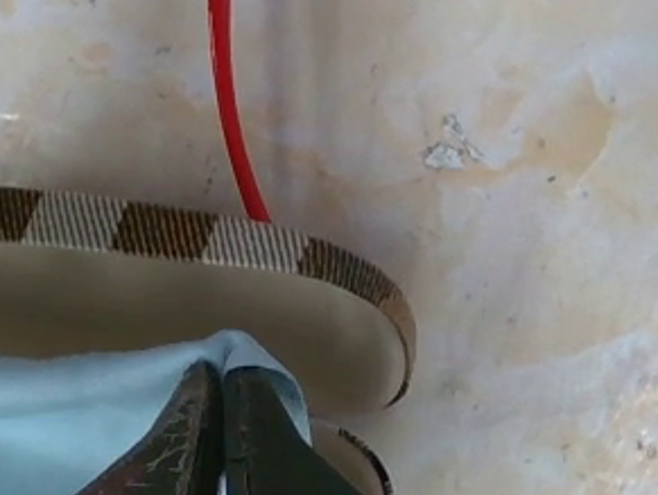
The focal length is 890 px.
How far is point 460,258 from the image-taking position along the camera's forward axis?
19.3cm

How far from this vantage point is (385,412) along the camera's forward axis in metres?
0.20

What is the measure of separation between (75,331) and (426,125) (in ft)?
0.28

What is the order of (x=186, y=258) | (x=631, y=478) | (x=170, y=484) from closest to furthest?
(x=170, y=484)
(x=186, y=258)
(x=631, y=478)

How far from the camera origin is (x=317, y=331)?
155 millimetres

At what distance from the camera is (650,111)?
18.7 centimetres

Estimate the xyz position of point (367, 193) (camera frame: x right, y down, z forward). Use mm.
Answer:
(8, -12, 196)

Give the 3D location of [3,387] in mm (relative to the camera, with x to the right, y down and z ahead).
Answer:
(-60, 26, 158)

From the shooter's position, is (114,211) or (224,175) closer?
(114,211)

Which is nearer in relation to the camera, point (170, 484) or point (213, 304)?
point (170, 484)

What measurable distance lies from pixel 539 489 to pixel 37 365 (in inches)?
4.27

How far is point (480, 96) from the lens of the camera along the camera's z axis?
0.629 feet

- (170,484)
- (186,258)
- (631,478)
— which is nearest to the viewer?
(170,484)

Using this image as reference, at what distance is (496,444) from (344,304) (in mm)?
66

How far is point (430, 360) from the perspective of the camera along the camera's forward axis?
0.20 meters

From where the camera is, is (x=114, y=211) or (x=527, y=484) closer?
(x=114, y=211)

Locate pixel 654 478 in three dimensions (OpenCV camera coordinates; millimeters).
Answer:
(67, 48, 189)

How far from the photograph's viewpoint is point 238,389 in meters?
0.13

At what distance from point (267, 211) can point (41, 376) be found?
0.07 meters

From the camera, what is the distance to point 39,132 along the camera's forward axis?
8.10 inches

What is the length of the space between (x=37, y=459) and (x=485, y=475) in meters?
0.09

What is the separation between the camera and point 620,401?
0.623 ft
